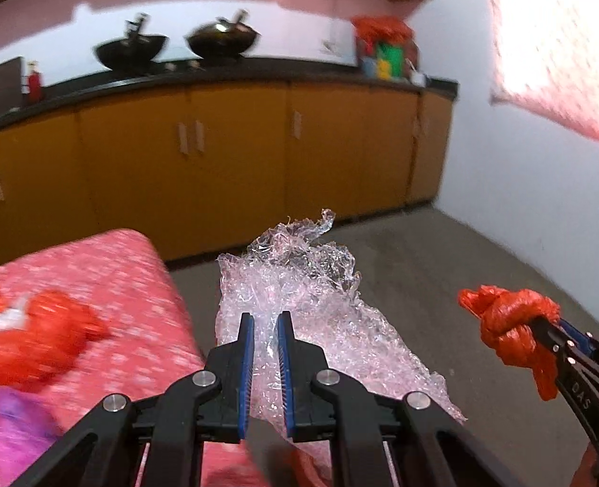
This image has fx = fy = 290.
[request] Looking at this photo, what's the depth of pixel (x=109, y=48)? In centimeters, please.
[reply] around 71.0 centimeters
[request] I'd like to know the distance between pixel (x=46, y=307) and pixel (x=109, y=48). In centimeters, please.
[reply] around 103.0 centimeters
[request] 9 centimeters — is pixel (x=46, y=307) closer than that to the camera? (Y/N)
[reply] N
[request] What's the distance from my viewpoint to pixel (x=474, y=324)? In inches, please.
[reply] around 37.1 inches
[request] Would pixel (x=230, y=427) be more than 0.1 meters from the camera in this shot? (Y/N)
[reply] N
